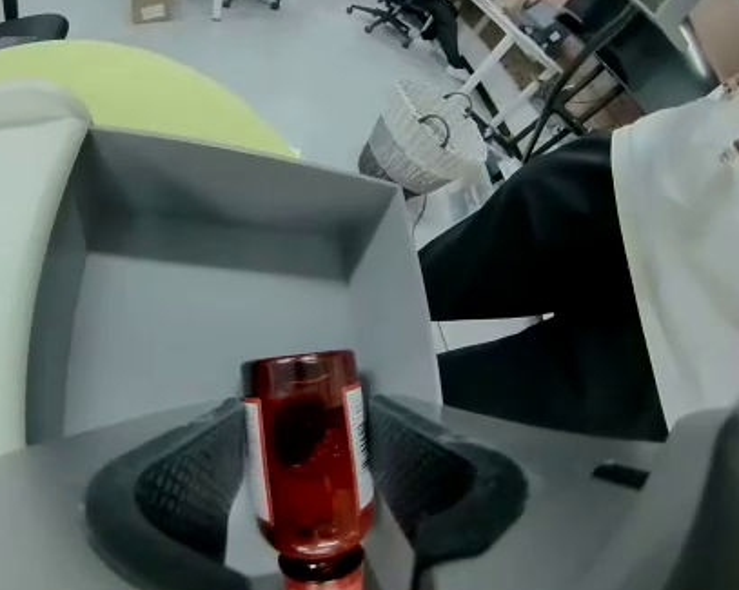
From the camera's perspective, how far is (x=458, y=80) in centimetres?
204.3

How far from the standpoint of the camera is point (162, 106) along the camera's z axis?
130mm

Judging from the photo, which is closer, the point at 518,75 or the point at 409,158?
the point at 409,158

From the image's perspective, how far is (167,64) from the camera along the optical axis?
0.448ft

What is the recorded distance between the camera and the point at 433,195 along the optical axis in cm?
133.4

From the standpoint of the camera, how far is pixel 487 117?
2.016m

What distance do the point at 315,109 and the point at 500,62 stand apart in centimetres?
204.2

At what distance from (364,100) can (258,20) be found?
95.6cm

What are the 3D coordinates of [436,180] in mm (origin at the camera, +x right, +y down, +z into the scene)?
(259, -414, 975)

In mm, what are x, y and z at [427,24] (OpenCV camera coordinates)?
(648, -2304, 1789)

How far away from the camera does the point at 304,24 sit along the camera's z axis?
135.6cm

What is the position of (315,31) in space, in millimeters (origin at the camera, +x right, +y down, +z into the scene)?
(-275, -1805, 1379)

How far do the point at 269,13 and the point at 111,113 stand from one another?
2.190m

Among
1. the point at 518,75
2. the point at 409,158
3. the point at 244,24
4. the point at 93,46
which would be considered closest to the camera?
the point at 93,46

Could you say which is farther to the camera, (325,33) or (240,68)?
(325,33)

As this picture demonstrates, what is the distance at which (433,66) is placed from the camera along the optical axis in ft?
6.317

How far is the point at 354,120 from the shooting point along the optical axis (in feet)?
4.116

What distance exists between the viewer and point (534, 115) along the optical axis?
1.848 meters

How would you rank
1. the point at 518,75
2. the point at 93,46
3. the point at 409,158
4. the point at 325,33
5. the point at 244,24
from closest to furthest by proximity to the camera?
the point at 93,46 < the point at 409,158 < the point at 244,24 < the point at 325,33 < the point at 518,75

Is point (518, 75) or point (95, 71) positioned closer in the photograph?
point (95, 71)

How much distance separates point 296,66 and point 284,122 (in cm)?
52.2

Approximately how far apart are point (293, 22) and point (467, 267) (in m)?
2.132

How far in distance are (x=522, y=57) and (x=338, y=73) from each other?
173.5 cm
